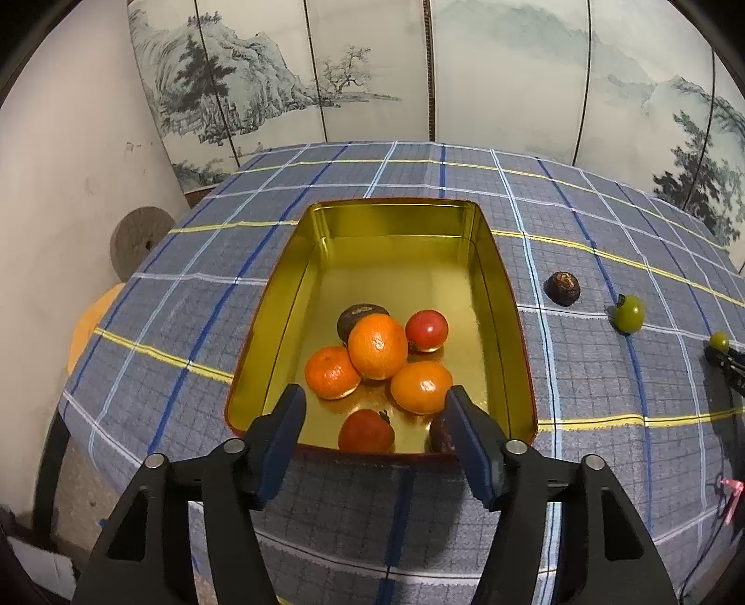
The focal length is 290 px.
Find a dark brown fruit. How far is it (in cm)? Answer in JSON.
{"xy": [350, 313], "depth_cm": 21.5}
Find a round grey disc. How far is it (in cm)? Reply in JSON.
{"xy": [143, 227], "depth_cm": 111.7}
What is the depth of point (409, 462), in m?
0.136
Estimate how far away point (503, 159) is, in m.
0.463
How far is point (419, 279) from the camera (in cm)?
26.6
